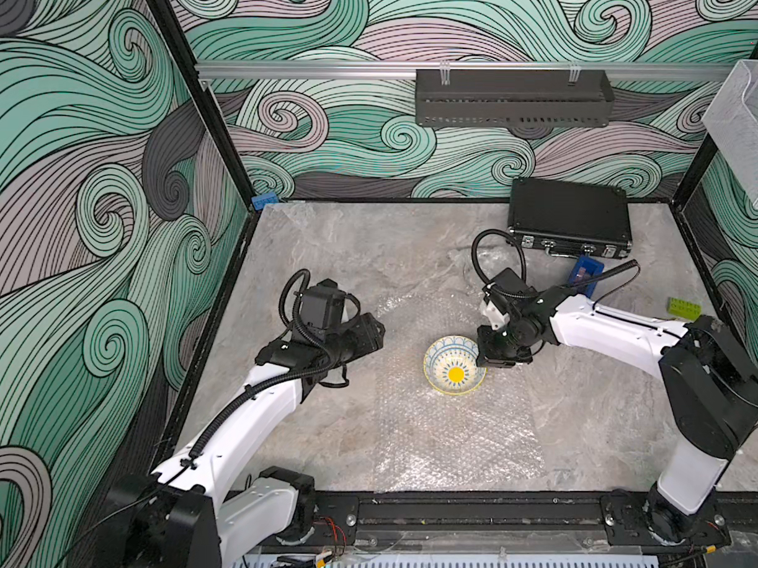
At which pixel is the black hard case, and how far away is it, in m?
(564, 214), 1.158 m
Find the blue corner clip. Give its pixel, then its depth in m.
(259, 202), 1.244 m
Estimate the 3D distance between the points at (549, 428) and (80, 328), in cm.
81.0
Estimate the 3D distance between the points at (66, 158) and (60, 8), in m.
0.220
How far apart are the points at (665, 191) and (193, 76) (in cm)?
121.9
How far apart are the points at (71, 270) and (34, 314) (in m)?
0.084
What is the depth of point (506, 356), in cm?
79.2
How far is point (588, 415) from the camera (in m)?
0.865
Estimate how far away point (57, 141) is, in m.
0.658
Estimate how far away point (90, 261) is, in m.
0.720
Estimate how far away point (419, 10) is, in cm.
90.5
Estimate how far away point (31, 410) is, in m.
0.619
